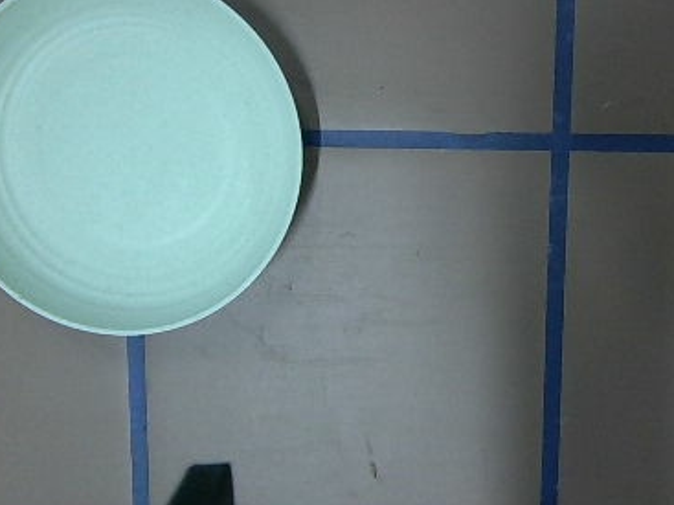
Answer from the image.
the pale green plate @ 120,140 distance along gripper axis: 32.3 cm
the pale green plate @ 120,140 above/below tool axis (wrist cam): 4.3 cm up
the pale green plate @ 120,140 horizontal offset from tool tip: 18.2 cm left
